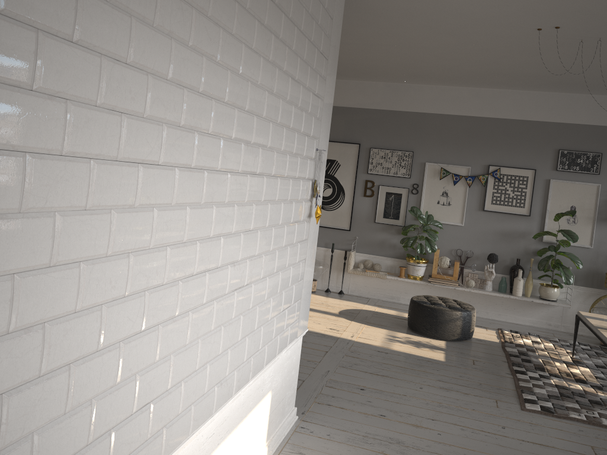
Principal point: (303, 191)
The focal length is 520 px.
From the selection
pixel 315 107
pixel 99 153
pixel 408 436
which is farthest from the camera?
pixel 408 436

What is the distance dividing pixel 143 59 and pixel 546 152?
253 inches

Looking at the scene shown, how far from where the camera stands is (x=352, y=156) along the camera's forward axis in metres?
7.37

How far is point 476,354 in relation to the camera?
206 inches

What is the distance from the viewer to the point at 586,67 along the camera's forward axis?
534cm

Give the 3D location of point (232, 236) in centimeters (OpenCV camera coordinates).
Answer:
(-28, 17, 204)

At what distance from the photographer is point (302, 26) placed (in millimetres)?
2570

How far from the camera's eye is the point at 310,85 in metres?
2.81

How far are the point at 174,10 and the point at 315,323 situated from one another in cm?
468

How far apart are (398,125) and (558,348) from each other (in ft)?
11.0

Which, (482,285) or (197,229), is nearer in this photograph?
(197,229)

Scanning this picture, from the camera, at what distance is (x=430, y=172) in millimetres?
7079

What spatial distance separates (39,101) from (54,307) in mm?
445

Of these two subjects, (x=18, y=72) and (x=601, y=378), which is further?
(x=601, y=378)

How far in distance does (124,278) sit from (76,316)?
0.59ft

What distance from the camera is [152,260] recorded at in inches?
59.0

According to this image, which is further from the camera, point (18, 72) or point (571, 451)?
point (571, 451)

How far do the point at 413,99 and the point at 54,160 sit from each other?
651cm

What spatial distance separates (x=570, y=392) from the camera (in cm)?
440

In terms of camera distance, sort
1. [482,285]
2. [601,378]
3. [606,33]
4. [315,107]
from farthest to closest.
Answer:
[482,285] → [601,378] → [606,33] → [315,107]

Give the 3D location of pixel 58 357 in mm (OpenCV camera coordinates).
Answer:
(-547, 370, 1170)

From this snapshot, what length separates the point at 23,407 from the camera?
1.09 metres

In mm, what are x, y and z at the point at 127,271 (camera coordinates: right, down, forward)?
(-465, 210, 1387)
